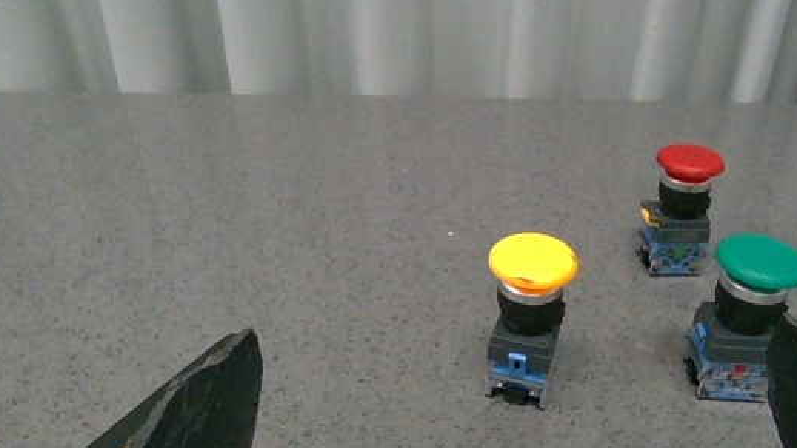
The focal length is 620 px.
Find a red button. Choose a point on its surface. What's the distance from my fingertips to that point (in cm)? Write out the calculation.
Where the fingertips would meet: at (500, 344), depth ≈ 10.2 cm
Red button: at (688, 163), depth ≈ 34.4 cm
Forward = object depth - fingertip depth = 34.4 - 10.2 = 24.2 cm
Right of the fingertips ≈ 12.7 cm
Down from the fingertips ≈ -5.0 cm
Distance = √(forward² + right² + down²) = √(24.2² + 12.7² + (-5.0)²) = 27.8 cm
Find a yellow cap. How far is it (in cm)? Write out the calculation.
Pixel: (531, 260)
Opposite edges: (488, 263), (577, 263)
Span in pixels = 577 - 488 = 89 px
Real span ≈ 3.8 cm
Distance = focal length × real span / span in pixels = 620 × 3.8 / 89 = 26.5 cm
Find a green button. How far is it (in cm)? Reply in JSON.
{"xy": [757, 260], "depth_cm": 25.8}
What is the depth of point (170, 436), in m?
0.072
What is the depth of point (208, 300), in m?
0.347
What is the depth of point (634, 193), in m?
0.473
